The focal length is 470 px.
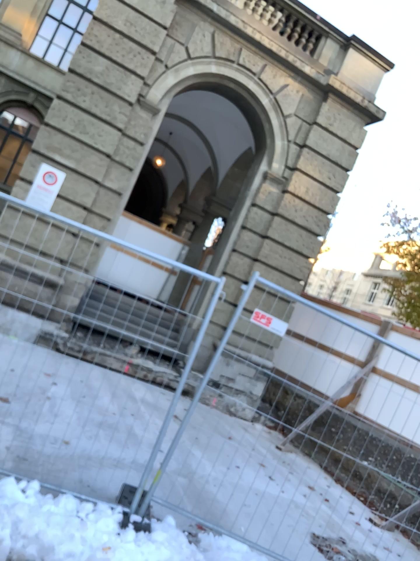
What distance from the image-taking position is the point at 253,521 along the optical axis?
417cm

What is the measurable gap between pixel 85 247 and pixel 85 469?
206 cm

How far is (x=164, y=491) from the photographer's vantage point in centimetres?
420

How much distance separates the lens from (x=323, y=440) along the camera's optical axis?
11.6ft

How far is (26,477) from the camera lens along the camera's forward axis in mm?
3789

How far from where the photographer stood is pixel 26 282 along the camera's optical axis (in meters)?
3.31

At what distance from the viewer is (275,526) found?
3994mm

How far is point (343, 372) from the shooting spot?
3.53 m

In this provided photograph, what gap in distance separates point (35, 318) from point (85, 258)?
55 centimetres

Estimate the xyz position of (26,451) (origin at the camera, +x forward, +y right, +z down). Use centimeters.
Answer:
(401, -156, 150)

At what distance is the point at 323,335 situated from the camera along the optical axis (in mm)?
3555

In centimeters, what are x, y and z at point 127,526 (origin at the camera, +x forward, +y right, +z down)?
(328, -57, 175)

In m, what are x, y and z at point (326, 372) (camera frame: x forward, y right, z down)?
(3.55, 0.88, 0.74)

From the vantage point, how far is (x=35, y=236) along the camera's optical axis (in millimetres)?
3303
